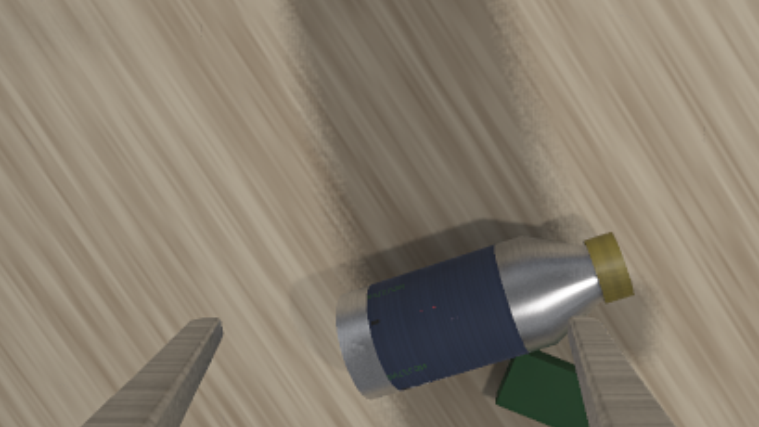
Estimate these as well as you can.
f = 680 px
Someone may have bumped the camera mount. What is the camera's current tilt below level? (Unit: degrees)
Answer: 75 deg
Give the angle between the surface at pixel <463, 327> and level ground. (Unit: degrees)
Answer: 3 deg
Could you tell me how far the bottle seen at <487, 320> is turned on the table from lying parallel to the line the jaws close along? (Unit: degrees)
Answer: 19 deg
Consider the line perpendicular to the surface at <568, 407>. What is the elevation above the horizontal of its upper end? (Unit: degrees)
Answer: 90 deg
